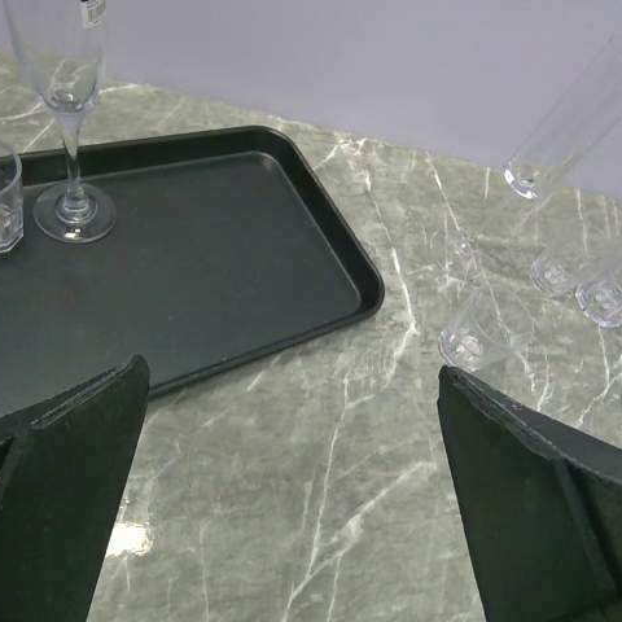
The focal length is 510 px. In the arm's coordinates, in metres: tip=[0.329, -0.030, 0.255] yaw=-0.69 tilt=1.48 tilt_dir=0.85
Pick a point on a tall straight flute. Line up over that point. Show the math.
Tall straight flute: at (581, 118)
Where the gripper would land: (191, 530)
Gap right in the image ≈ 0.237 m
Gap up in the image ≈ 0.286 m
Image right, in the arm's axes = (cos(yaw), sin(yaw)) = (cos(-0.69), sin(-0.69)) = (0.771, -0.637)
Image up, in the arm's axes = (-sin(yaw), cos(yaw)) = (0.637, 0.771)
Move = gap right * image right + gap up * image up = 0.237 * (0.771, -0.637) + 0.286 * (0.637, 0.771) = (0.365, 0.070) m
Target = tip + move = (0.329, -0.030) + (0.365, 0.070) = (0.694, 0.040) m
Length of the move = sqrt(0.365^2 + 0.070^2) = 0.372 m
Lined up before moving (within 0.02 m)? 0.372 >= 0.02, so no
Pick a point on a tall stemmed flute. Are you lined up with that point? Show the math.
Tall stemmed flute: at (71, 143)
Where the gripper would land: (191, 530)
Gap right in the image ≈ -0.133 m
Gap up in the image ≈ 0.239 m
Image right, in the arm's axes = (cos(yaw), sin(yaw)) = (cos(-0.69), sin(-0.69)) = (0.771, -0.637)
Image up, in the arm's axes = (-sin(yaw), cos(yaw)) = (0.637, 0.771)
Move = gap right * image right + gap up * image up = -0.133 * (0.771, -0.637) + 0.239 * (0.637, 0.771) = (0.050, 0.269) m
Target = tip + move = (0.329, -0.030) + (0.050, 0.269) = (0.379, 0.239) m
Length of the move = sqrt(0.050^2 + 0.269^2) = 0.274 m
Lined up (within 0.02 m)? 0.274 >= 0.02, so no
